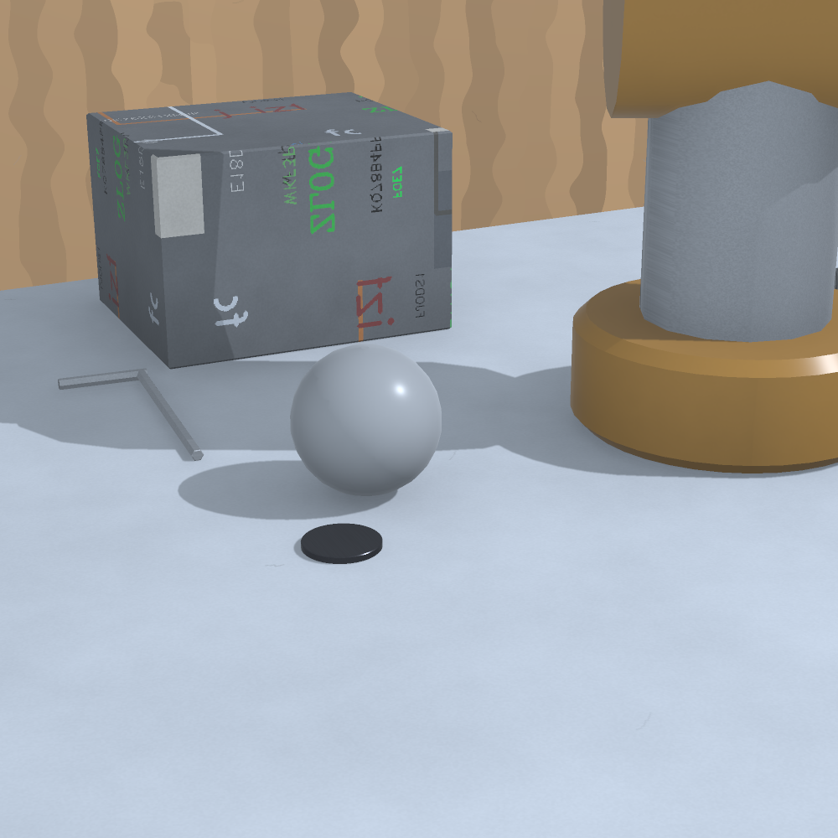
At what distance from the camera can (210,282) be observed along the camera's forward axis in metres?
0.573

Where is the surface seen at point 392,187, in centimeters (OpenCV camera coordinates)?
(-0.9, -8.2, 59.1)

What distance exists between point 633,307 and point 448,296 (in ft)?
0.350

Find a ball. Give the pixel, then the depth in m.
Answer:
(365, 420), 0.449 m

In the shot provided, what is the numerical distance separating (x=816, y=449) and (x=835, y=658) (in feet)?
0.368

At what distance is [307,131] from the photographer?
0.593m

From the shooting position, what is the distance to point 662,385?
483 millimetres

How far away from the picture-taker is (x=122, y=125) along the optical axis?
1.987 ft

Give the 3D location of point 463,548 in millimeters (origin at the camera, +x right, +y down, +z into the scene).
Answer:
(12, 34, 441)

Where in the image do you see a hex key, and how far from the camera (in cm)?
(149,389), 55.0 cm

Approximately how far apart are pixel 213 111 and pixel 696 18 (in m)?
0.235

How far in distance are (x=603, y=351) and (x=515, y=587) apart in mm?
105

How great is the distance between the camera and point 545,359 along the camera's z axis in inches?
23.12

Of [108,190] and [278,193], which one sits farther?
[108,190]

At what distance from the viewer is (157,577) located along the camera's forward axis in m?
0.425

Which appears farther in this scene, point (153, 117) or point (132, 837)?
point (153, 117)

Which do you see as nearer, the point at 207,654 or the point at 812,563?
the point at 207,654

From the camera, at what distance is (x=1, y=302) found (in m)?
0.654

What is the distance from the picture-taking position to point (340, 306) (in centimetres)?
59.7
